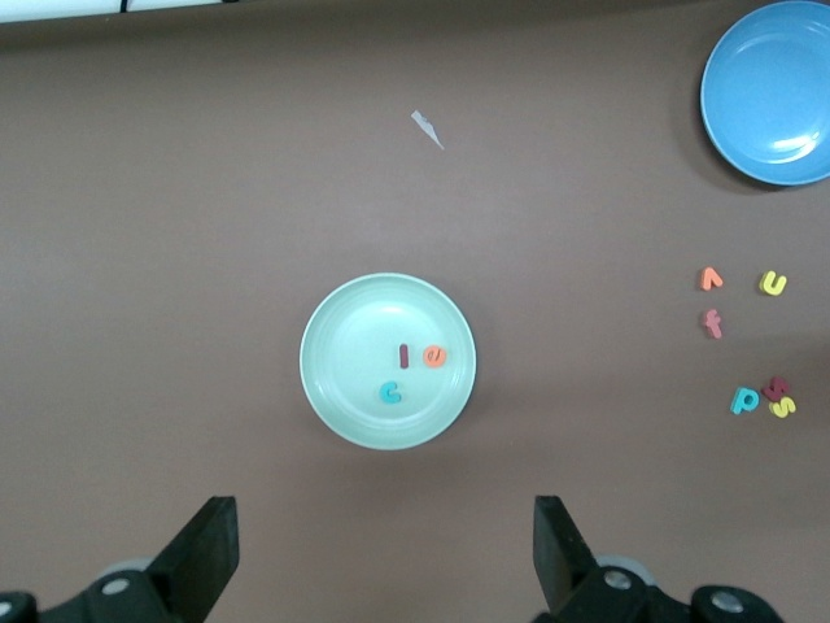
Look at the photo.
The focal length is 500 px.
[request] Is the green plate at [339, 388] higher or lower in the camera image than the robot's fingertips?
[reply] Higher
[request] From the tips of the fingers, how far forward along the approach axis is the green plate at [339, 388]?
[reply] 0.410 m
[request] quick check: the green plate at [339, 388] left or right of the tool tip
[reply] Left
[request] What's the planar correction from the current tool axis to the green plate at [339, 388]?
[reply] Left by 0.082 m, then down by 0.056 m
